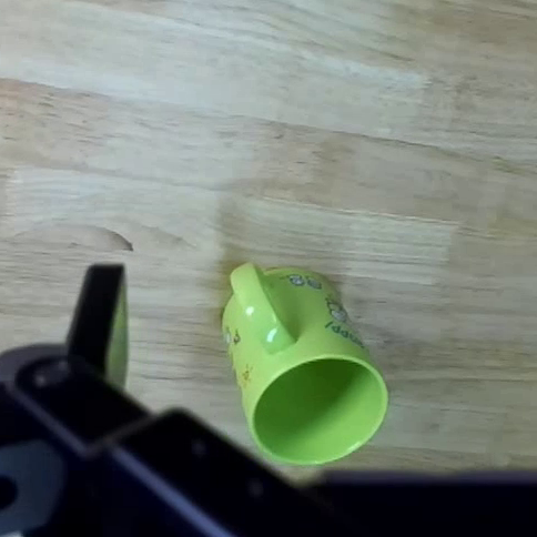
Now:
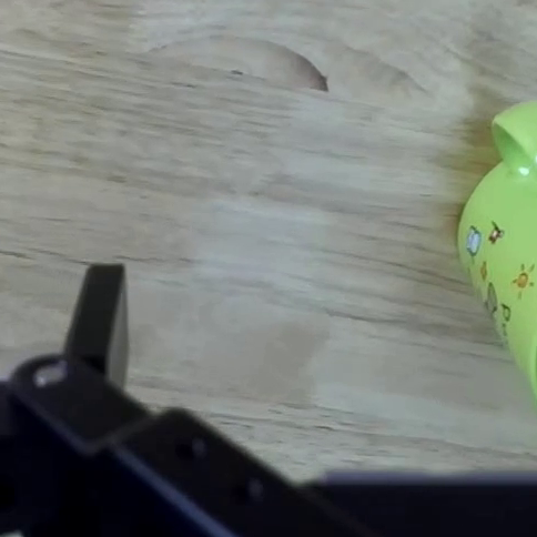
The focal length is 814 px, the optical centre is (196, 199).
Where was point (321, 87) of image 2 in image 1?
[128, 248]
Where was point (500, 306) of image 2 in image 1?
[237, 385]
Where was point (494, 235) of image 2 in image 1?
[236, 339]
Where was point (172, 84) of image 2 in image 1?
[31, 253]
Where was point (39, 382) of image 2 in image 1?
on the gripper
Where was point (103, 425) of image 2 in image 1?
on the gripper
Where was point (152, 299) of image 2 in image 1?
hidden
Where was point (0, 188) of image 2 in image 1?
out of view
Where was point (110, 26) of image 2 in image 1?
out of view
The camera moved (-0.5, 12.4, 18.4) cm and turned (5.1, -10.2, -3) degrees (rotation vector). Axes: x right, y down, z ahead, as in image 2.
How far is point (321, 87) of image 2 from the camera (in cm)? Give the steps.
Match in image 1: (128, 248)
Lens distortion: small
With the camera's turn undone = (128, 248) rotated by (-5.1, 10.2, 3) degrees = (269, 322)
Parallax in y = 322 − 87 = 235 px
Pixels from centre = 322 − 199 = 123 px
Depth = (focal length × move down − pixels from centre × move ahead) / parallax = (814 × 12.4 − 123 × 18.4) / 235 = (10093.6 − 2263.2) / 235 = 7830.4 / 235 = 33.3 cm
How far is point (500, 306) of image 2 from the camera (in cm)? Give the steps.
Match in image 1: (237, 385)
Lens distortion: small
With the camera's turn undone = (237, 385) rotated by (-5.1, 10.2, 3) degrees = (376, 475)
Parallax in y = 475 − 306 = 169 px
Pixels from centre = 475 − 199 = 276 px
Depth = (focal length × move down − pixels from centre × move ahead) / parallax = (814 × 12.4 − 276 × 18.4) / 169 = (10093.6 − 5078.4) / 169 = 5015.2 / 169 = 29.7 cm
